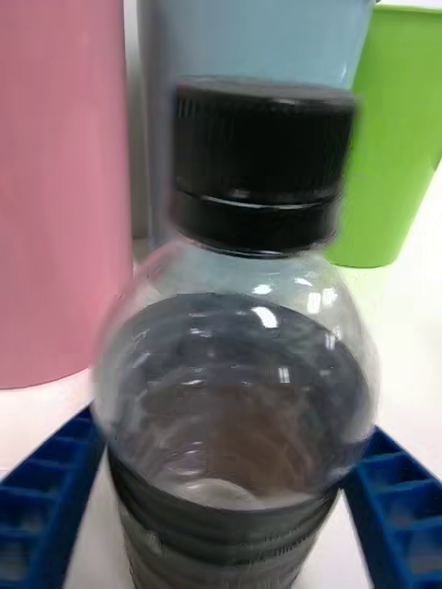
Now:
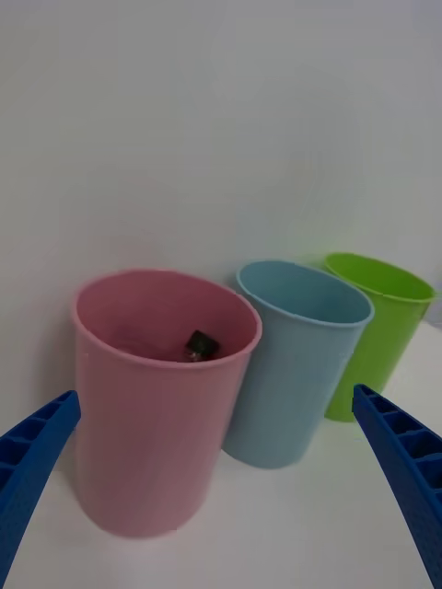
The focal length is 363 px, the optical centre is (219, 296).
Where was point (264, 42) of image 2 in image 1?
out of view
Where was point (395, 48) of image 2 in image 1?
out of view
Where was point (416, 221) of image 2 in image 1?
out of view
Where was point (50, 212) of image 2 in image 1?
out of view
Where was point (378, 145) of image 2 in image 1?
out of view
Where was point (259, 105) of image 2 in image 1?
out of view
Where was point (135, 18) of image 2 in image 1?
out of view
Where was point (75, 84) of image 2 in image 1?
out of view
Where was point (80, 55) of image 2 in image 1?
out of view
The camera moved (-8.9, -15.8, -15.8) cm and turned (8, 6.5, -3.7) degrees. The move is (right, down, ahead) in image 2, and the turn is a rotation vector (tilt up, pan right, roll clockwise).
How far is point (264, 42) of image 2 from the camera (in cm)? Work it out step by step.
Match in image 1: out of view, so can't triangulate
Depth ~ 37.9 cm
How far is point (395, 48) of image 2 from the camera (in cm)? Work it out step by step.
Match in image 1: out of view, so can't triangulate
Depth ~ 47.5 cm
